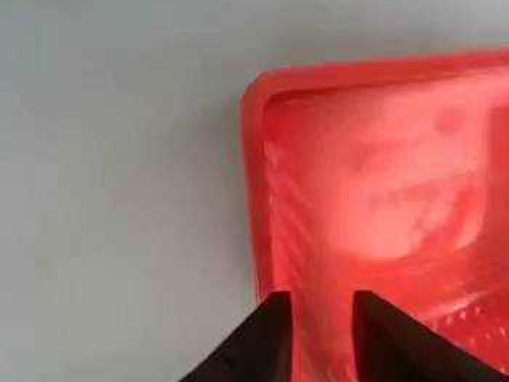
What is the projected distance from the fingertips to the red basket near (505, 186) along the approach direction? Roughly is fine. Still 76 mm.
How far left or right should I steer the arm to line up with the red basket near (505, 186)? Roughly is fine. About 70 mm to the right, I think.
